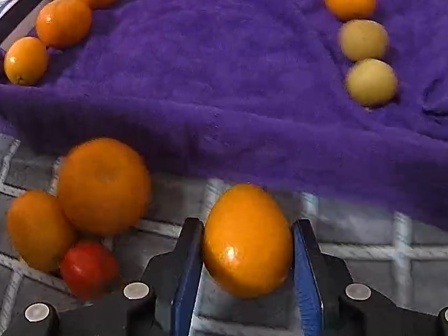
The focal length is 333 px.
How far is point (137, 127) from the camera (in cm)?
13.3
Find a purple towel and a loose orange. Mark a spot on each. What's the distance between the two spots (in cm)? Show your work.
Purple towel: at (219, 79), depth ~ 18.1 cm
Loose orange: at (248, 240), depth ~ 10.0 cm
Difference in the image plane ~ 6.8 cm
Depth difference = 18.1 - 10.0 = 8.1 cm
Straight-line distance = sqrt(difference in the image plane**2 + depth difference**2) = sqrt(6.8**2 + 8.1**2) = 10.6 cm
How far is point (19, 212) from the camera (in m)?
0.115
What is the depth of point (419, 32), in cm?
19.0
